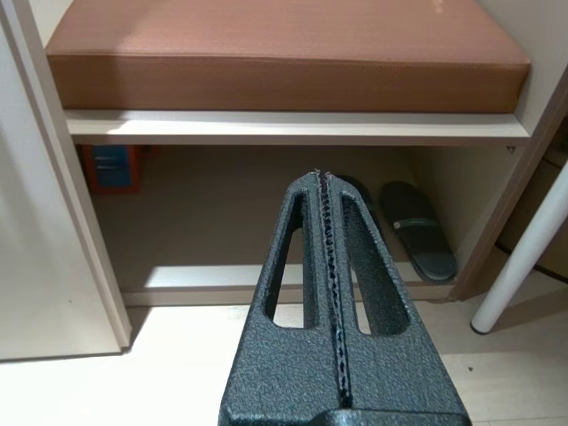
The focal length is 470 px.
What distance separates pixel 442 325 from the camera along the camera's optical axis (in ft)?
3.13

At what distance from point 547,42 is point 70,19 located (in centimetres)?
69.2

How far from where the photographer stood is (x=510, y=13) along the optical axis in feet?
2.45

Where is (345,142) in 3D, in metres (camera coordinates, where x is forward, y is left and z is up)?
(0.694, -0.091, 0.105)

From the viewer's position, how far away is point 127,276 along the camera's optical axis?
0.92 metres

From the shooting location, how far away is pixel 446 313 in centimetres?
97.3

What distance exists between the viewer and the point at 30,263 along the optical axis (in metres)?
0.67

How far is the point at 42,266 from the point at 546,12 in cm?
81.4

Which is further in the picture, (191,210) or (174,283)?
(191,210)

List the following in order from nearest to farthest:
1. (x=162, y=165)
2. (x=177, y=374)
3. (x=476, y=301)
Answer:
1. (x=177, y=374)
2. (x=476, y=301)
3. (x=162, y=165)

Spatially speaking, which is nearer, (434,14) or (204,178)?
(434,14)

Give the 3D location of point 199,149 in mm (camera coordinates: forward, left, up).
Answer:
(1199, 219, 165)

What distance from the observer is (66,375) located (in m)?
0.83

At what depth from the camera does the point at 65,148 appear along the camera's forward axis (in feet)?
1.84

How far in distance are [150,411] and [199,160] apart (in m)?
0.60

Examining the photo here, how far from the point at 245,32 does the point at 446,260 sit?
59.1 centimetres

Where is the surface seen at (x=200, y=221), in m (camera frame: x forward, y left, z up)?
(1.033, 0.187, -0.020)

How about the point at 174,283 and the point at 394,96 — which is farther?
the point at 174,283

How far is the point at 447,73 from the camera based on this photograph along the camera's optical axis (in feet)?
2.24

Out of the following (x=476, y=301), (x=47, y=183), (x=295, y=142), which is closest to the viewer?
(x=47, y=183)

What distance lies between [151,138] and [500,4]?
61.0 cm

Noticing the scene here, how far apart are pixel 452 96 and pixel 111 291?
24.49 inches

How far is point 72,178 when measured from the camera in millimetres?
583
